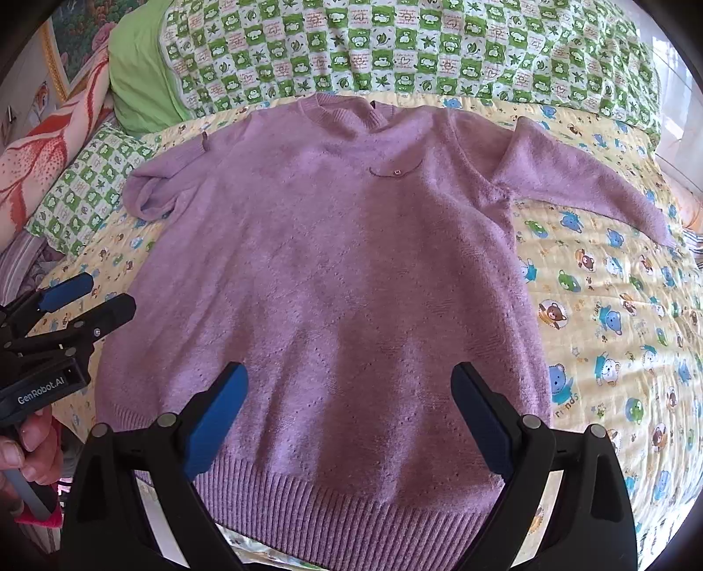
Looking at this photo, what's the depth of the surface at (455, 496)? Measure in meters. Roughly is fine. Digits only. 0.12
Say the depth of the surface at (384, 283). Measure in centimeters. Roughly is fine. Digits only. 24
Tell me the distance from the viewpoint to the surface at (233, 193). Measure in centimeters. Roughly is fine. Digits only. 33
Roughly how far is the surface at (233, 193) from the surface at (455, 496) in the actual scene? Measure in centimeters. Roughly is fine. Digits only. 41
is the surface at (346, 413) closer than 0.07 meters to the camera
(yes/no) no
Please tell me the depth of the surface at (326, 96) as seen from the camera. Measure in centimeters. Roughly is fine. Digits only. 39
